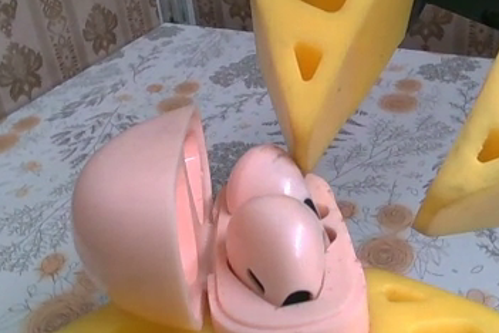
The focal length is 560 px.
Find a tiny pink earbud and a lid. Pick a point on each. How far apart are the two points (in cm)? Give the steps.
Tiny pink earbud: at (273, 239), depth ≈ 6.8 cm
Lid: at (144, 189), depth ≈ 6.8 cm
Difference across the image ≈ 1.7 cm
Depth difference = 6.8 - 6.8 = 0.0 cm
Straight-line distance = sqrt(difference across the image^2 + depth difference^2) = sqrt(1.7^2 + 0.0^2) = 1.7 cm
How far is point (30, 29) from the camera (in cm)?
67.2
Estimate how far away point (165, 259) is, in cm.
6.5
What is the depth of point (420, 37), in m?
0.74
